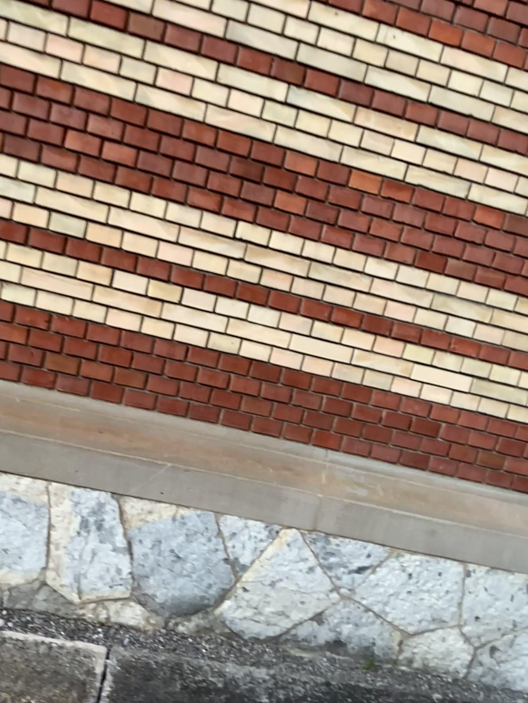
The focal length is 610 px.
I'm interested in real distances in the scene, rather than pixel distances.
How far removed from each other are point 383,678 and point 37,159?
93.3 inches

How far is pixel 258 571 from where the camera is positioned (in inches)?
94.8

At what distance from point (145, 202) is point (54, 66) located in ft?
1.74

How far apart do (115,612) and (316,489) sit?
2.98 feet

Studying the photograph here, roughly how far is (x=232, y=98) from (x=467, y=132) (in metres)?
0.87

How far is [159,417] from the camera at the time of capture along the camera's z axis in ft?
7.72

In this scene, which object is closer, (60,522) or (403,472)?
(60,522)

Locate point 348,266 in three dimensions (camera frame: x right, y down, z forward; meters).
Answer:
(0.32, -0.32, 2.31)

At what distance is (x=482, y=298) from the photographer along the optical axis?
2.37 meters

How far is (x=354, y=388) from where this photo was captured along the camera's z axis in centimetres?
241

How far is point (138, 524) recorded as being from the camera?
7.63 ft

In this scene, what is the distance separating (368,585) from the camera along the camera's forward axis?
8.13 feet

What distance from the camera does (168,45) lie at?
6.86 ft

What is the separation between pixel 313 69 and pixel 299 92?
0.09m

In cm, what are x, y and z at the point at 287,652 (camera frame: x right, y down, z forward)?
(9, 120, 246)

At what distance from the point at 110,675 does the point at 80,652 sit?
0.15 meters

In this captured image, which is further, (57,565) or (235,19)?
(57,565)

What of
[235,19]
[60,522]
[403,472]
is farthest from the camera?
[403,472]

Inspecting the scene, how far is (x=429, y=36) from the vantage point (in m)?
2.16

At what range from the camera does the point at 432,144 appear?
2238 millimetres

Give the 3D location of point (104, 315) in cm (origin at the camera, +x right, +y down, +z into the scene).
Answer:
(-59, -13, 226)

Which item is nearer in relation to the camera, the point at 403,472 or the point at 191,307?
the point at 191,307

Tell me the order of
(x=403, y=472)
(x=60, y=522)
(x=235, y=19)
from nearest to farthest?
(x=235, y=19) → (x=60, y=522) → (x=403, y=472)
